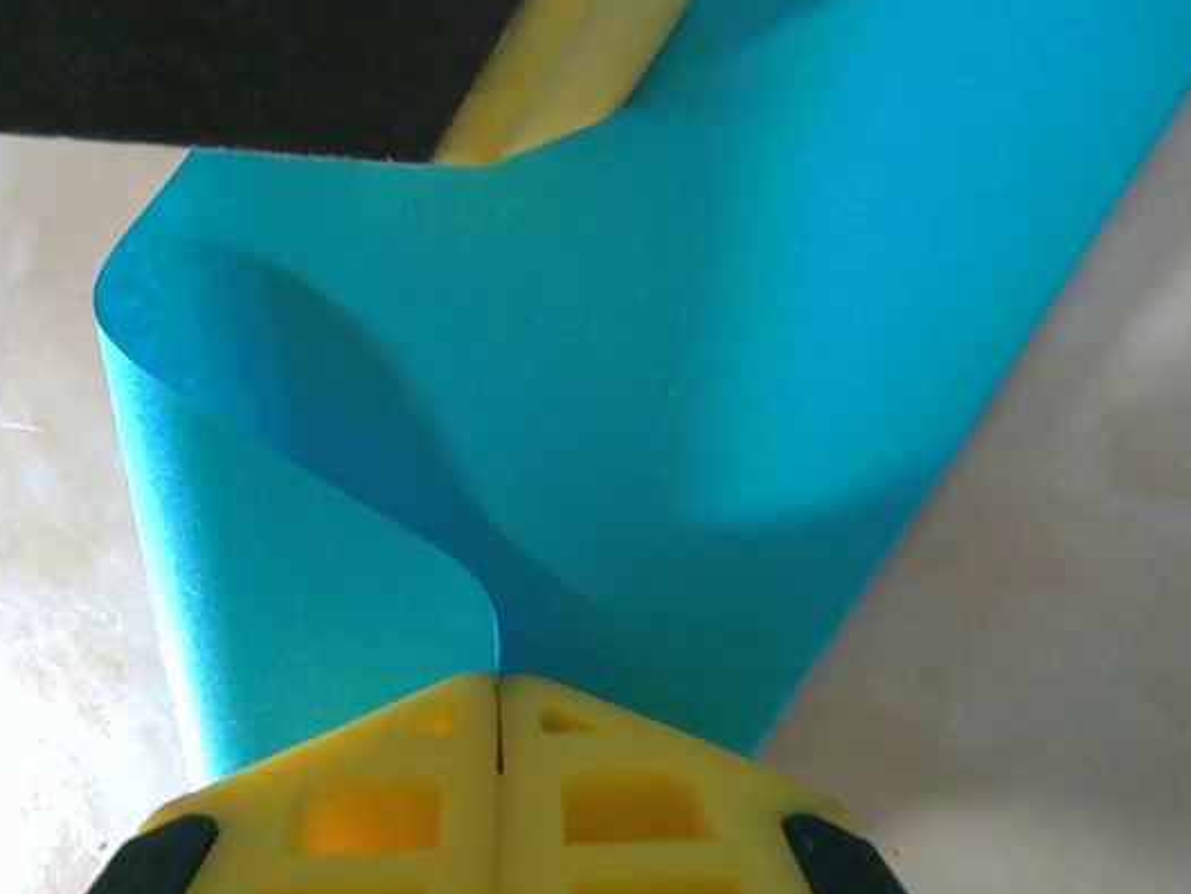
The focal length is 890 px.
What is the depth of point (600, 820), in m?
0.07
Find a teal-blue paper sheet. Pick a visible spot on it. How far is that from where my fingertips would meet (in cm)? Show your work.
Where the fingertips would meet: pixel (494, 722), depth ~ 9.3 cm
Teal-blue paper sheet: pixel (595, 410), depth ~ 9.4 cm
Ahead = object depth - fingertip depth = 9.4 - 9.3 = 0.1 cm
Right of the fingertips ~ 1.1 cm
Down from the fingertips ~ -3.3 cm
Straight-line distance = sqrt(ahead**2 + right**2 + down**2) = sqrt(0.1**2 + 1.1**2 + (-3.3)**2) = 3.5 cm
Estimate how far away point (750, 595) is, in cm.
8.8
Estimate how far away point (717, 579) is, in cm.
8.9
